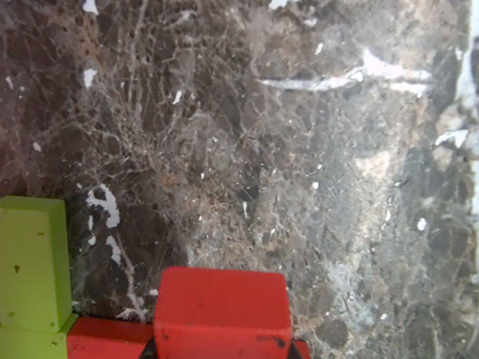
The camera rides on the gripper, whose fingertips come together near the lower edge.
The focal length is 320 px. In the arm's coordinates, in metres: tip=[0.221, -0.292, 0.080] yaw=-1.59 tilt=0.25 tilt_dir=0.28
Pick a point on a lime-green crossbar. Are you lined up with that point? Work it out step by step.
Lime-green crossbar: at (31, 258)
Going straight down, the gripper lands at: (219, 351)
Error right in the picture ≈ -0.092 m
Error up in the picture ≈ -0.002 m
Picture right, in the arm's axes = (cos(yaw), sin(yaw)) = (cos(-1.59), sin(-1.59)) = (-0.019, -1.000)
Picture up, in the arm's axes = (-sin(yaw), cos(yaw)) = (1.000, -0.019)
Move = error right · picture right + error up · picture up = -0.092 · (-0.019, -1.000) + (-0.002) · (1.000, -0.019) = (0.000, 0.092) m
Goal = tip + move = (0.221, -0.292) + (0.000, 0.092) = (0.221, -0.200) m
Length of the move = √(0.000² + 0.092²) = 0.092 m
Lined up (within 0.02 m)? 0.092 ≥ 0.02, so no
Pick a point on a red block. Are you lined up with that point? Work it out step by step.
Red block: at (217, 298)
Going straight down, the gripper lands at: (219, 351)
Error right in the picture ≈ 0.001 m
Error up in the picture ≈ 0.025 m
Picture right, in the arm's axes = (cos(yaw), sin(yaw)) = (cos(-1.59), sin(-1.59)) = (-0.019, -1.000)
Picture up, in the arm's axes = (-sin(yaw), cos(yaw)) = (1.000, -0.019)
Move = error right · picture right + error up · picture up = 0.001 · (-0.019, -1.000) + 0.025 · (1.000, -0.019) = (0.025, -0.001) m
Goal = tip + move = (0.221, -0.292) + (0.025, -0.001) = (0.246, -0.293) m
Length of the move = √(0.025² + (-0.001)²) = 0.025 m
Lined up (within 0.02 m)? 0.025 ≥ 0.02, so no
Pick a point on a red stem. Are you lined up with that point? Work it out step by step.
Red stem: at (104, 353)
Going straight down, the gripper lands at: (219, 351)
Error right in the picture ≈ -0.062 m
Error up in the picture ≈ -0.050 m
Picture right, in the arm's axes = (cos(yaw), sin(yaw)) = (cos(-1.59), sin(-1.59)) = (-0.019, -1.000)
Picture up, in the arm's axes = (-sin(yaw), cos(yaw)) = (1.000, -0.019)
Move = error right · picture right + error up · picture up = -0.062 · (-0.019, -1.000) + (-0.050) · (1.000, -0.019) = (-0.049, 0.063) m
Goal = tip + move = (0.221, -0.292) + (-0.049, 0.063) = (0.172, -0.229) m
Length of the move = √((-0.049)² + 0.063²) = 0.080 m
Lined up (within 0.02 m)? 0.080 ≥ 0.02, so no
